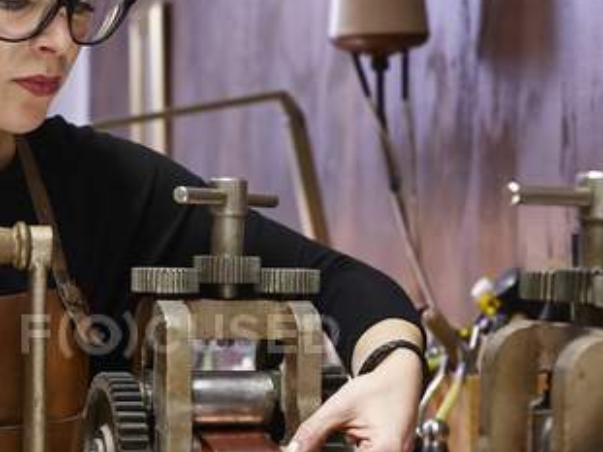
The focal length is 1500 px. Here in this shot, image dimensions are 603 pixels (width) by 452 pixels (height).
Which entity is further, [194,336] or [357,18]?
[357,18]

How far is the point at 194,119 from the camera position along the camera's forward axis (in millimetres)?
4511

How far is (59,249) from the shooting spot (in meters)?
1.72

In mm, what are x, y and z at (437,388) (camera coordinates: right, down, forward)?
(213, 257, 2385)

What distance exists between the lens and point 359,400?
58.0 inches

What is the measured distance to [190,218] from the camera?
6.25 ft

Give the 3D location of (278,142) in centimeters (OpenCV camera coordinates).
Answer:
(-6, -20, 367)

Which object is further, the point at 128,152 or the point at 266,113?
the point at 266,113

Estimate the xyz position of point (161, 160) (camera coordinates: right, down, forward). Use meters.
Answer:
(-0.18, -0.09, 1.95)

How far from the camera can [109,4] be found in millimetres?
1830

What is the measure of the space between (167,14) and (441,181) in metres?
2.17

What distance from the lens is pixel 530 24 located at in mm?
2366

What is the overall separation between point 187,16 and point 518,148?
230 centimetres

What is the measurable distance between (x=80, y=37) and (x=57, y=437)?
1.46 ft

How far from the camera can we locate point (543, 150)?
2.32 meters

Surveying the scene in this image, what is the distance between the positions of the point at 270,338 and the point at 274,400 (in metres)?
0.06

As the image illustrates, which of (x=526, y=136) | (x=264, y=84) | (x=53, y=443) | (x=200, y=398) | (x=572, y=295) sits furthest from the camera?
(x=264, y=84)

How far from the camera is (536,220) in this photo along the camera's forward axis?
2353mm

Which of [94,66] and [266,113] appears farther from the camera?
[94,66]

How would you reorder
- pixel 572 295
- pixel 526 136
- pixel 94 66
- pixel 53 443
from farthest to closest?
pixel 94 66
pixel 526 136
pixel 53 443
pixel 572 295

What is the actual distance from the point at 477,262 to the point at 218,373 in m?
1.20

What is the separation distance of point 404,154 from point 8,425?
1.42m

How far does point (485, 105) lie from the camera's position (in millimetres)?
2533
